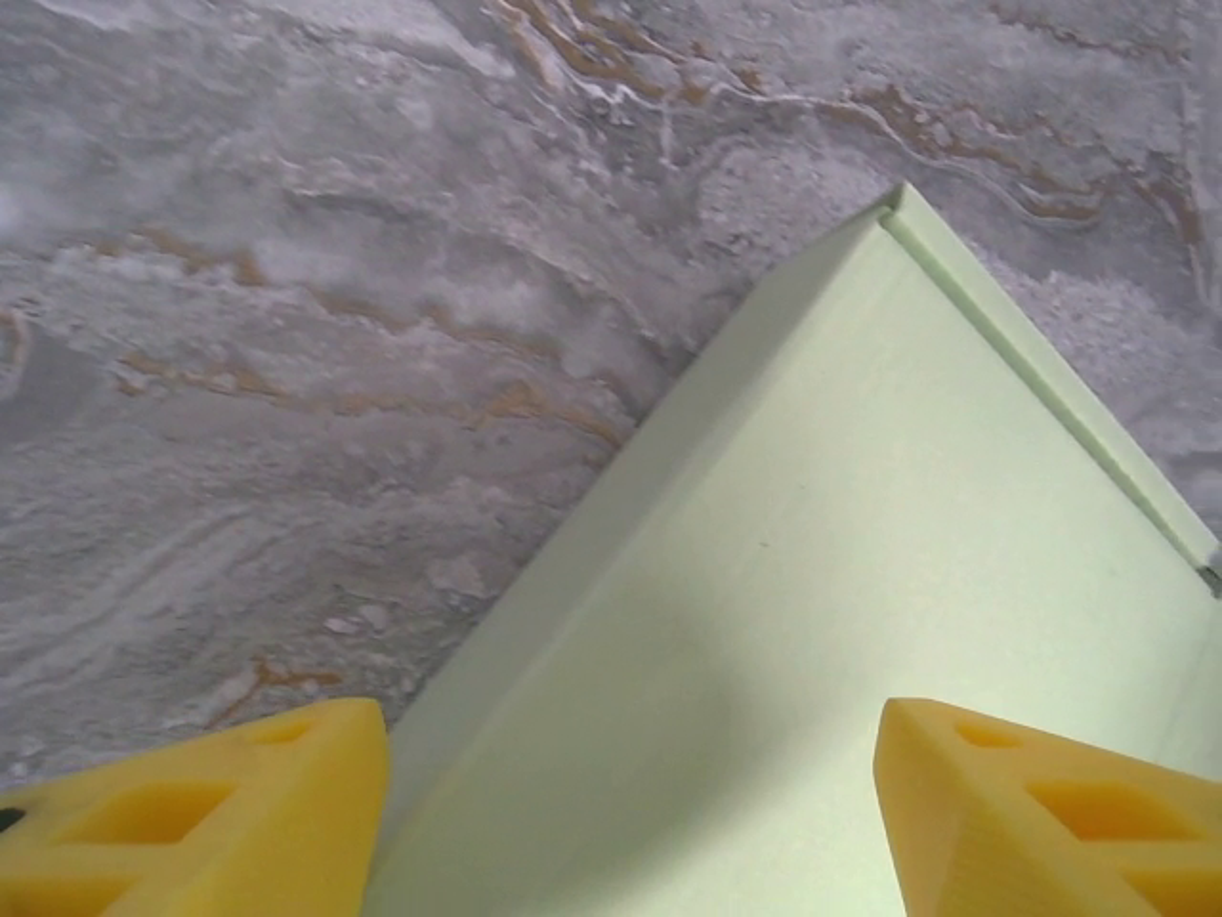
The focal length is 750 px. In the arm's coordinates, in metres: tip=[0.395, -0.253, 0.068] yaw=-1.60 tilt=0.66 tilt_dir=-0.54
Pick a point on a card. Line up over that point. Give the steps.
Card: at (821, 575)
Where the gripper would land: (609, 727)
Error right in the image ≈ 0.033 m
Error up in the image ≈ 0.020 m
Image right, in the arm's axes = (cos(yaw), sin(yaw)) = (cos(-1.60), sin(-1.60)) = (-0.029, -1.000)
Image up, in the arm's axes = (-sin(yaw), cos(yaw)) = (1.000, -0.029)
Move = error right * image right + error up * image up = 0.033 * (-0.029, -1.000) + 0.020 * (1.000, -0.029) = (0.019, -0.034) m
Goal = tip + move = (0.395, -0.253) + (0.019, -0.034) = (0.414, -0.287) m
Distance to move = sqrt(0.019^2 + (-0.034)^2) = 0.039 m
Already lined up (within 0.02 m)? 0.039 >= 0.02, so no
